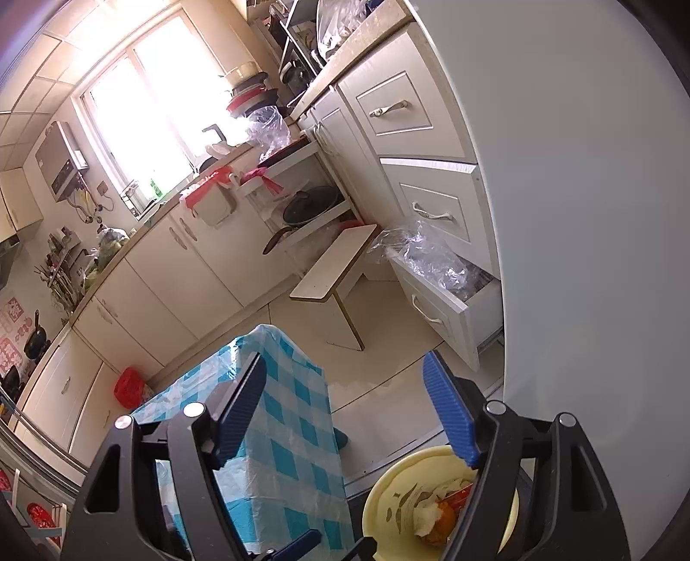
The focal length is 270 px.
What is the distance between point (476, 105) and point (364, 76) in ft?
1.324

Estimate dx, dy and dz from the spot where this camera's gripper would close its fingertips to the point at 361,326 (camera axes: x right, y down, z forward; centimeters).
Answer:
(6.0, 9.8, 83.9)

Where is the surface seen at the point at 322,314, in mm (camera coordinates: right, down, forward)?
(-72, 79, 855)

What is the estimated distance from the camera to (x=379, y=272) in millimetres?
1080

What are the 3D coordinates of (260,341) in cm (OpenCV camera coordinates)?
(-17.2, 10.6, 51.6)

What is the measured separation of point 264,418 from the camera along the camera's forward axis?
1.163 ft

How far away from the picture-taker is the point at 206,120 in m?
1.284

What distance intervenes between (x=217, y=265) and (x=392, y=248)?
95.5 centimetres

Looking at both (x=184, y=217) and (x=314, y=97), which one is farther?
(x=184, y=217)

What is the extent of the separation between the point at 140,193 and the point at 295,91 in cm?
127.6

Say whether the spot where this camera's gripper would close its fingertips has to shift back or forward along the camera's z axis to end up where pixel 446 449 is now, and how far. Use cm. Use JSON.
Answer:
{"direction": "forward", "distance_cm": 17.9}

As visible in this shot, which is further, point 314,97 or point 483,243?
point 314,97

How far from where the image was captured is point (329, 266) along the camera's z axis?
0.865 meters

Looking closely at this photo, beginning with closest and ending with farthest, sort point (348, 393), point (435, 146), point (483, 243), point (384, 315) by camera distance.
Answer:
point (435, 146) → point (483, 243) → point (348, 393) → point (384, 315)

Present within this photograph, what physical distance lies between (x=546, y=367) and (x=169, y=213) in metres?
1.396

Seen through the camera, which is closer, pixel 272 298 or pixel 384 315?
pixel 384 315

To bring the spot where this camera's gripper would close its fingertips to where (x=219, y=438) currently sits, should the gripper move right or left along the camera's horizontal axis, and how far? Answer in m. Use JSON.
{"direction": "left", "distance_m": 0.037}

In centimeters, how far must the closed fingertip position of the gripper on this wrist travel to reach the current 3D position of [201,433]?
8.1

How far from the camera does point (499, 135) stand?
3.83 inches

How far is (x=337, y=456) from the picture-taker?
0.487 metres

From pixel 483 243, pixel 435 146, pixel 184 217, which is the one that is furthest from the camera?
pixel 184 217

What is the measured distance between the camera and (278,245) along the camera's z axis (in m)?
1.033

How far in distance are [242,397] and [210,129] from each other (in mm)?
1694

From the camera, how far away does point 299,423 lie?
46.0cm

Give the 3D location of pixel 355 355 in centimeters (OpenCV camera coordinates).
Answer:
(3.7, 22.0, 87.5)

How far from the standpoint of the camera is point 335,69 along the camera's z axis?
1.339ft

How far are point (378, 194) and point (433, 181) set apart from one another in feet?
1.070
